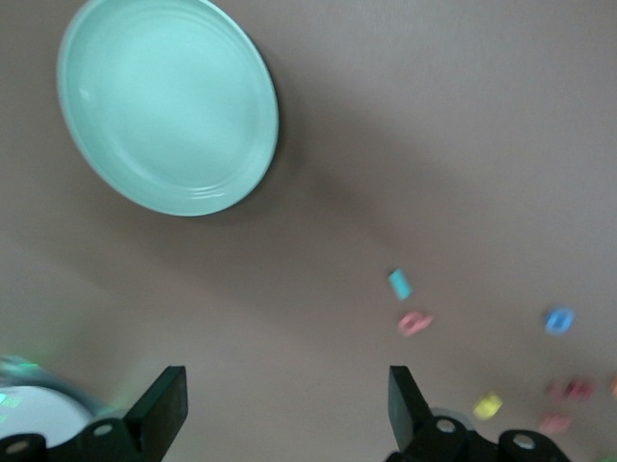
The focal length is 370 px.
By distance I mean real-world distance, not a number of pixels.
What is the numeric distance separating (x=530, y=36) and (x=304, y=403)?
49.1cm

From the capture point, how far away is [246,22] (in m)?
0.320

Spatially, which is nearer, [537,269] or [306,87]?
[306,87]

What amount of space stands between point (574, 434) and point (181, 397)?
56.4 centimetres

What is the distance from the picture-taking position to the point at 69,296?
1.557 feet

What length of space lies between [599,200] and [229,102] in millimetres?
364

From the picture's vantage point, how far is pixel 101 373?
534 mm

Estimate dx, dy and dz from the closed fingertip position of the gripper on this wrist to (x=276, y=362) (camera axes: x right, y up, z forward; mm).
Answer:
(-36, -104, 324)

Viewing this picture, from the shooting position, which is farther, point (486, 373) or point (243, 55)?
point (486, 373)

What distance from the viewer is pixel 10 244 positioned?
44.7 centimetres

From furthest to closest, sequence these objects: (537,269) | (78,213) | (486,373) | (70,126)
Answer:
(486,373)
(78,213)
(537,269)
(70,126)

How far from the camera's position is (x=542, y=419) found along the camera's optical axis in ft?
1.596

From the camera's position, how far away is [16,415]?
52.0 cm

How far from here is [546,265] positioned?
0.390 metres

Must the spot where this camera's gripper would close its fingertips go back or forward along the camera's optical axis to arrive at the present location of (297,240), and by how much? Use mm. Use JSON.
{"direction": "forward", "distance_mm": 242}

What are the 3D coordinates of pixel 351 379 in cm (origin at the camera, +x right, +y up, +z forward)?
(5.2, -19.0, 48.9)

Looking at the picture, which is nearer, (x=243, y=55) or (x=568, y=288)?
(x=243, y=55)

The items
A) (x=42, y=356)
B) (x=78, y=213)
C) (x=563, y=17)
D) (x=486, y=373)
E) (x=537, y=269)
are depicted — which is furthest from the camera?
(x=42, y=356)

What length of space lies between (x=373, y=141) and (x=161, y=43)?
210 mm

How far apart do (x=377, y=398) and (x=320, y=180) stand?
0.314 m

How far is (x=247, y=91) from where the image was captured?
13.39 inches

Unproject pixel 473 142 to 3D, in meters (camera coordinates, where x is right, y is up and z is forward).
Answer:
(0.151, 0.086, 0.345)

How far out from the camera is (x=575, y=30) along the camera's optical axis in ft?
0.984

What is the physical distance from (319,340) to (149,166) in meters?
0.280

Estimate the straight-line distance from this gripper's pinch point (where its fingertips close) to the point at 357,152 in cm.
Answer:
24.7

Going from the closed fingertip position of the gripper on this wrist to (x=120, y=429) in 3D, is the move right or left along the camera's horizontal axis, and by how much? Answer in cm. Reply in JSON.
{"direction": "left", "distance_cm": 4.4}

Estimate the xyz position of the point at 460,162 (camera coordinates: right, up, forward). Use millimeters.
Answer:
(141, 69, 354)
